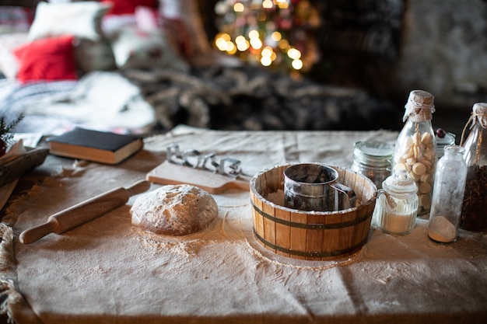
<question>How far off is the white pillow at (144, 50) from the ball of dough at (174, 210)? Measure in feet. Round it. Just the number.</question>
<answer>7</answer>
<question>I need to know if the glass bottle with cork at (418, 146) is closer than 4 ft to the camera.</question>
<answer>nope</answer>
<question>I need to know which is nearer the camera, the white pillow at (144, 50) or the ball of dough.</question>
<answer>ball of dough</answer>
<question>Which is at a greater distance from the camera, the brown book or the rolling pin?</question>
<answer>brown book</answer>
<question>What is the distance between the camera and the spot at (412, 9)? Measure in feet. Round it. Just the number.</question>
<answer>15</answer>
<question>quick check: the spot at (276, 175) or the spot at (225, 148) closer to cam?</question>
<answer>spot at (276, 175)</answer>
